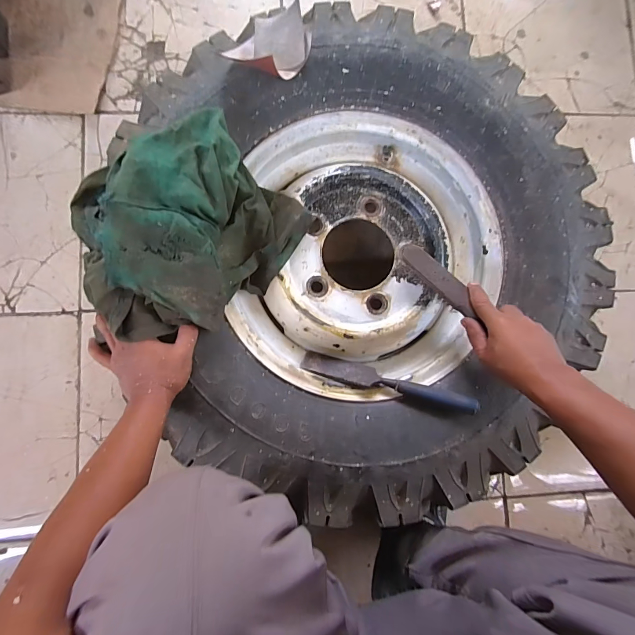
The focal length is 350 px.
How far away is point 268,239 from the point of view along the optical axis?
1.704 feet

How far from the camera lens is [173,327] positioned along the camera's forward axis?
443mm

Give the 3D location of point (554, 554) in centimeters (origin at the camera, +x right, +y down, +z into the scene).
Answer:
(22.2, 22.3, 32.6)

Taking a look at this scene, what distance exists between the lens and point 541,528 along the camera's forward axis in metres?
0.693

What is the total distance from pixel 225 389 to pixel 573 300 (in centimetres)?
50.8

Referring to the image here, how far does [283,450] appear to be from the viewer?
45.3cm

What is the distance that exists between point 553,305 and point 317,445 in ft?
1.278

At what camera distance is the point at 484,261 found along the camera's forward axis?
55.4 centimetres

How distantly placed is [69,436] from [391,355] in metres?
0.596

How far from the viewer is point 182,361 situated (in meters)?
0.427

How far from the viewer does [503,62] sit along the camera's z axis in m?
0.561

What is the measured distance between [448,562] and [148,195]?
590 millimetres

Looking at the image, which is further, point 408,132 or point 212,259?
point 408,132

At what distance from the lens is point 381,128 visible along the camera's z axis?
0.558 meters

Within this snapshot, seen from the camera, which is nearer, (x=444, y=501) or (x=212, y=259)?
(x=212, y=259)

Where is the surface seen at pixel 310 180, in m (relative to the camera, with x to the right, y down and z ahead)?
(-0.011, -0.210, 0.538)

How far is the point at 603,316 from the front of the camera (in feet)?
2.443

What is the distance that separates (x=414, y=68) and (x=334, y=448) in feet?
1.846

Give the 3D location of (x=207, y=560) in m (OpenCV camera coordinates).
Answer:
(-0.061, 0.135, 0.191)

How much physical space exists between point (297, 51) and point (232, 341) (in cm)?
41.7

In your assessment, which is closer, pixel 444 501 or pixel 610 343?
pixel 444 501

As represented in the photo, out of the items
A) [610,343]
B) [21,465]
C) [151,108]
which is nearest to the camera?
[151,108]

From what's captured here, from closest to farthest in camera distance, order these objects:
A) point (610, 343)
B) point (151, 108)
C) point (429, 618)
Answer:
point (429, 618) < point (151, 108) < point (610, 343)
